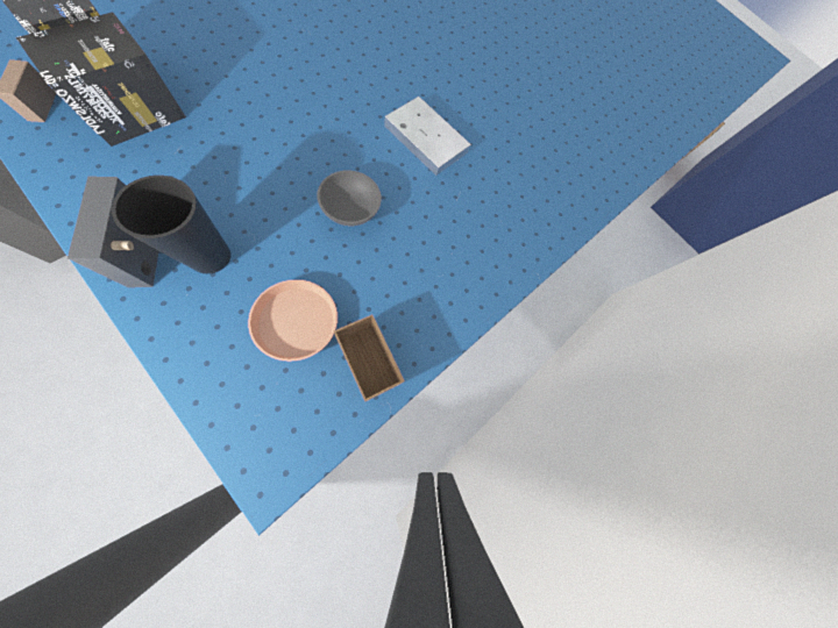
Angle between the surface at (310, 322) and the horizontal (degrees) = 0 degrees
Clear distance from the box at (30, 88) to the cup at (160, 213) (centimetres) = 26.7 cm
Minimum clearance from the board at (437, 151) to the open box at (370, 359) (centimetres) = 26.2 cm
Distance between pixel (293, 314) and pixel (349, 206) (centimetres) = 17.4 cm
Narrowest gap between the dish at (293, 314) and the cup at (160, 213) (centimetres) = 6.6 cm
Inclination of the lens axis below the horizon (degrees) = 71 degrees
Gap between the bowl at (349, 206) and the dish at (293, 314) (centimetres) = 8.9 cm
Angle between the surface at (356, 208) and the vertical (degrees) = 90 degrees
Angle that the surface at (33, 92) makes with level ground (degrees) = 90 degrees
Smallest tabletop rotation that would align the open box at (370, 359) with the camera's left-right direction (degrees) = 63 degrees
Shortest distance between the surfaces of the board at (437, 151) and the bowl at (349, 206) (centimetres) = 10.1 cm
